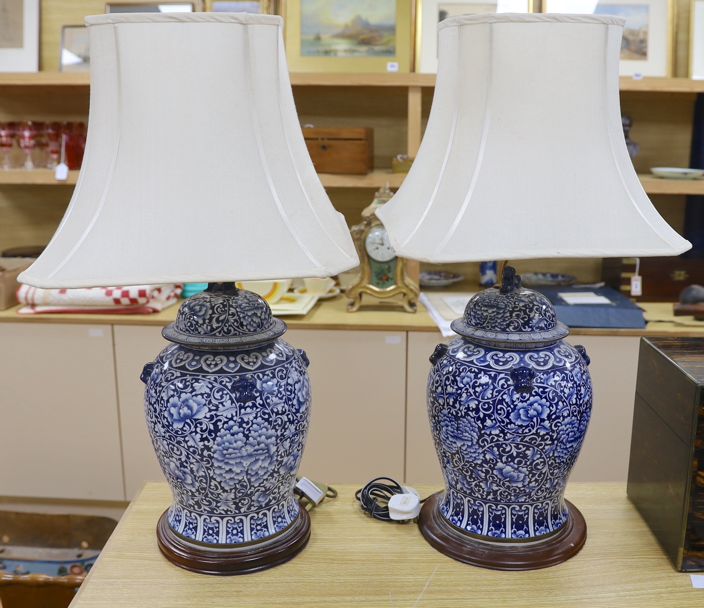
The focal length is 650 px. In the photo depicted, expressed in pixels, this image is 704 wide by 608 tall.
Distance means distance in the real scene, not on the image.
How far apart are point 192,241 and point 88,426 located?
1613 millimetres

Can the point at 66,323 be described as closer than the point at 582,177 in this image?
No

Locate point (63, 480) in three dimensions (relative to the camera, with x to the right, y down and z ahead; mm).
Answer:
(-953, 584, 2143)

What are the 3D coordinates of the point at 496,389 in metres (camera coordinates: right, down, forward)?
(0.19, 0.11, 0.86)

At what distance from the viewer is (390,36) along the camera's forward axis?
218 cm

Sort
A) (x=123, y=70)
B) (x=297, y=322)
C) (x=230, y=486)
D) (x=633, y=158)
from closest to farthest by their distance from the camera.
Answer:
(x=123, y=70), (x=230, y=486), (x=297, y=322), (x=633, y=158)

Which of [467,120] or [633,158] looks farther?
[633,158]

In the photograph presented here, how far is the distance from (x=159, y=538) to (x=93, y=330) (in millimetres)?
1227

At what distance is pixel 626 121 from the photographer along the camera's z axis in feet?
7.29

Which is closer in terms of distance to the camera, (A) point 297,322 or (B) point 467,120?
(B) point 467,120

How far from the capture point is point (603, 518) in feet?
3.41

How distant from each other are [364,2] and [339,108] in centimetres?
41

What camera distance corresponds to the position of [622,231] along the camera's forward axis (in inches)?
30.3

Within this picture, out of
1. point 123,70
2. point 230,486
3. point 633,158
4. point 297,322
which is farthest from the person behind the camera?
point 633,158

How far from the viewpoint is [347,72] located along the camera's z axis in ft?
7.12

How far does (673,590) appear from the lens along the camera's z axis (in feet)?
2.84

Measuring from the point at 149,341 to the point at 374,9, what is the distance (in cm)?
132

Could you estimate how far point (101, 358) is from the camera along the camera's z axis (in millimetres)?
2053

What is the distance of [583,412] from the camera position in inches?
35.2

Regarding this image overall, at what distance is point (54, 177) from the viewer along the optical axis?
7.14 feet

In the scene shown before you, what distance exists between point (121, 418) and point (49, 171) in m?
0.87

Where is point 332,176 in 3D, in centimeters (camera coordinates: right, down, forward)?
(-6, -42, 212)

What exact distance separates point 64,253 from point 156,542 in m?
0.48
